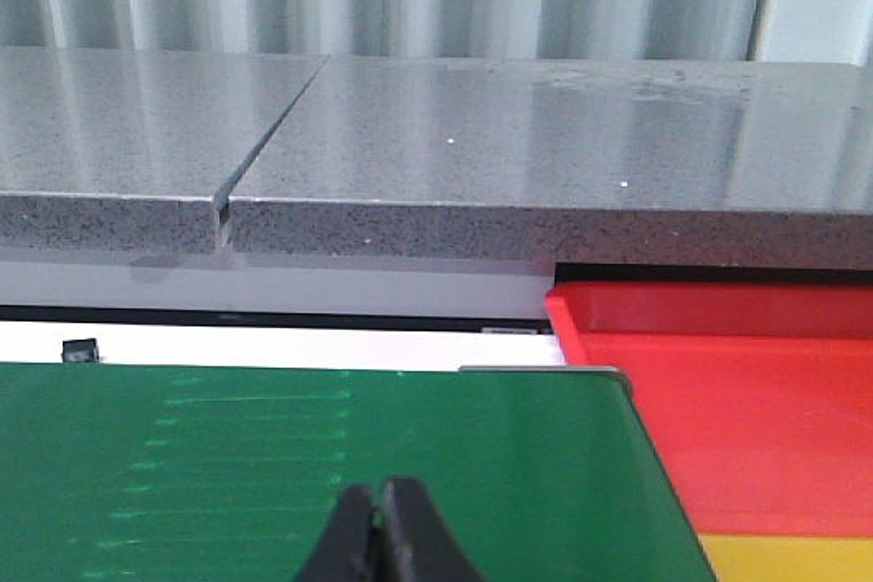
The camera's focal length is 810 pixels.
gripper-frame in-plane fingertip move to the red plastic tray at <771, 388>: right by 23 cm, down by 14 cm
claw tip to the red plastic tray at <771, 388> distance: 45 cm
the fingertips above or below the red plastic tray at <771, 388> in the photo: below
